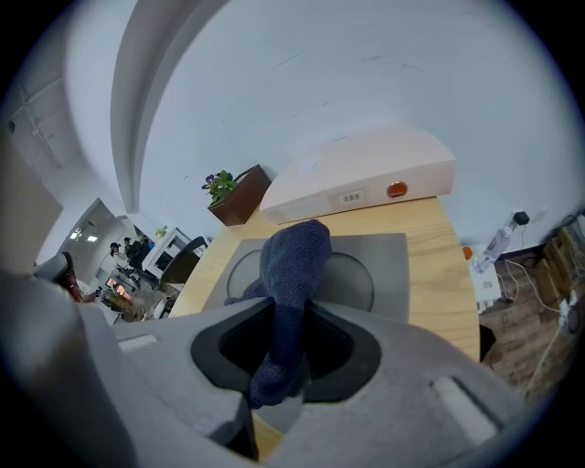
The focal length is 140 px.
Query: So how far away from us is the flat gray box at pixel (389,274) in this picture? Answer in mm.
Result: 90
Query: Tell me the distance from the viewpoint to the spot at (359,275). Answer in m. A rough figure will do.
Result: 0.10
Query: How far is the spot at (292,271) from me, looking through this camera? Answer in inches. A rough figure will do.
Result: 4
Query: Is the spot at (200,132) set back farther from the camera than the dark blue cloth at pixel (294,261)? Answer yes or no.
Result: yes
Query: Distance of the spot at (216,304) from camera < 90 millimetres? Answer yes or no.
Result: no
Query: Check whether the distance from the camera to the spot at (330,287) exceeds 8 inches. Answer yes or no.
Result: no
